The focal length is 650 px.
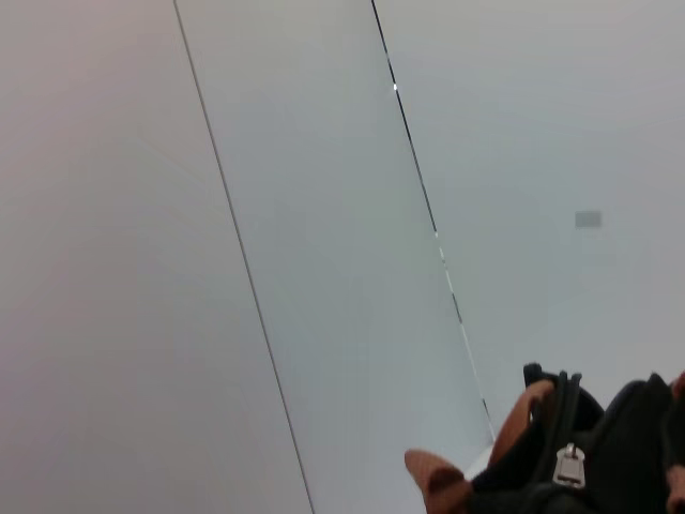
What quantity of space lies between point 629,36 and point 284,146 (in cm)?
47.0

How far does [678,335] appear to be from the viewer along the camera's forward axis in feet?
2.730

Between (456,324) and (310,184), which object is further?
(456,324)

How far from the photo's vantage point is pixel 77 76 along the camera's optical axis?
0.495 m

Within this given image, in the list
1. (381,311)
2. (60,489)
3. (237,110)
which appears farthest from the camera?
(381,311)

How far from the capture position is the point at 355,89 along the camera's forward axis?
2.937 feet

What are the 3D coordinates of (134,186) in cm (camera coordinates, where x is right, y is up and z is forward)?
(-15.7, 5.7, 51.1)

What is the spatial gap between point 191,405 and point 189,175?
19.8cm

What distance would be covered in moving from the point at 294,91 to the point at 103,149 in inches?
12.33

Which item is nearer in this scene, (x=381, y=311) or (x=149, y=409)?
(x=149, y=409)

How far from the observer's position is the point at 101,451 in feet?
1.407

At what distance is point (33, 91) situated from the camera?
1.504 feet

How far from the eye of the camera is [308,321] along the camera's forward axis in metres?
0.660

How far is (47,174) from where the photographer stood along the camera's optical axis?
0.449 meters

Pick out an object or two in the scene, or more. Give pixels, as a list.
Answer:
- slider (567, 465)

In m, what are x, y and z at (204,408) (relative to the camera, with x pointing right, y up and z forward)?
(-0.102, -0.117, 0.513)

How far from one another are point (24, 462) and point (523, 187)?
2.377 ft

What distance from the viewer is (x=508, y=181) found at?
36.38 inches
